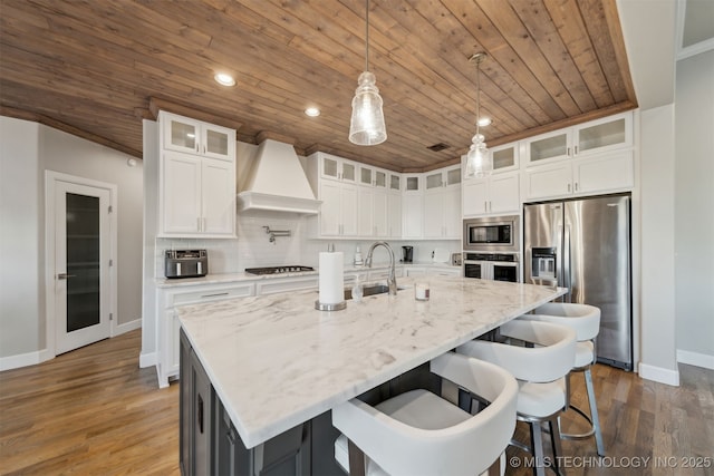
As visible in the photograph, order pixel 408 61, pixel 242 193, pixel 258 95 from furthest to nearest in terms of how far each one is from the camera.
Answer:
pixel 242 193 > pixel 258 95 > pixel 408 61

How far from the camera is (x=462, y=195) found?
3963 millimetres

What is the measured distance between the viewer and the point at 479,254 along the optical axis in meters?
3.77

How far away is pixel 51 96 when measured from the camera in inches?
98.5

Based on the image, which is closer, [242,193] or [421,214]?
[242,193]

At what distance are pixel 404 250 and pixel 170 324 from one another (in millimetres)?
3838

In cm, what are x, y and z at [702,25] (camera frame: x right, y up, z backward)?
(317, 195, -258)

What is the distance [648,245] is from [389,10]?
2.97 metres

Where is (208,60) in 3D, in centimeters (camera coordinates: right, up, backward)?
(-107, 128, -203)

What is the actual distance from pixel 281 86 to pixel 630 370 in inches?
162

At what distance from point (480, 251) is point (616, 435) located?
2219 mm

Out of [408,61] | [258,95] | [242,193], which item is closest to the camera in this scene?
[408,61]

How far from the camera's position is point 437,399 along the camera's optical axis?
1097 millimetres

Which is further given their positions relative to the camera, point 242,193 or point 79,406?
point 242,193

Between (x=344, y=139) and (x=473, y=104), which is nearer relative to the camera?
(x=473, y=104)

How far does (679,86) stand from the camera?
2.90 meters

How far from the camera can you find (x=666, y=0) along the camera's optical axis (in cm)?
133

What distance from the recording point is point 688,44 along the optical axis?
9.25ft

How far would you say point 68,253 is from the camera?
10.9 feet

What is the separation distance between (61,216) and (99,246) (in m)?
0.56

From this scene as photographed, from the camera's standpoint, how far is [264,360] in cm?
83

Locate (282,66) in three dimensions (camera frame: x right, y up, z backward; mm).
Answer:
(-552, 1278, -2096)

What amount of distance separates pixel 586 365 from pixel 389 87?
2365 millimetres
